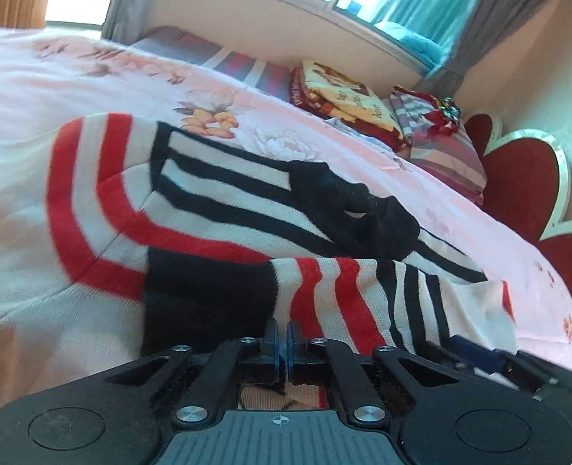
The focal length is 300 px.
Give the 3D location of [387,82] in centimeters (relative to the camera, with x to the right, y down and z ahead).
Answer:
(60.4, -91.3, 159.0)

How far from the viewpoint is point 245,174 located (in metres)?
0.247

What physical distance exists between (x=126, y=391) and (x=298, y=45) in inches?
70.26

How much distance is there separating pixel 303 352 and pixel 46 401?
8.7cm

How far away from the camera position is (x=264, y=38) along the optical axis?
1.440 meters

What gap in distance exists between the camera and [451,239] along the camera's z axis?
351 mm

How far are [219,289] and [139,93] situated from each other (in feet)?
0.826

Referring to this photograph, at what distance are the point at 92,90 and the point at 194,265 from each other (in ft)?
0.820

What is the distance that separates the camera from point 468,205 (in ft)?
1.589

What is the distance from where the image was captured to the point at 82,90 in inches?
9.48

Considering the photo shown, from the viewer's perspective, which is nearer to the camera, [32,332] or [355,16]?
[32,332]

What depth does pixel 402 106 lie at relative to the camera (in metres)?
1.380

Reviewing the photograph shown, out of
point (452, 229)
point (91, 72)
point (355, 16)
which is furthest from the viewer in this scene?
point (355, 16)

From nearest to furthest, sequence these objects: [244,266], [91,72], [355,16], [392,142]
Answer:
1. [244,266]
2. [91,72]
3. [392,142]
4. [355,16]

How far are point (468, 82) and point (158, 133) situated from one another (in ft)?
6.468

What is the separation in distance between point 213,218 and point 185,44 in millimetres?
1478

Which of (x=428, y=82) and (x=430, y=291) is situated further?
(x=428, y=82)

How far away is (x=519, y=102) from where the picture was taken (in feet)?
4.319

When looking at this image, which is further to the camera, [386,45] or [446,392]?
[386,45]

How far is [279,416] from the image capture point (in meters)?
0.058

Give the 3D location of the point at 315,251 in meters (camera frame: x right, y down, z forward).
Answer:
(0.021, 0.014, 0.219)

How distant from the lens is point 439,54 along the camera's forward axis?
163.6 centimetres

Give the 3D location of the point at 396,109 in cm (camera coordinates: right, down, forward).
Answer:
(56.6, -64.4, 140.7)
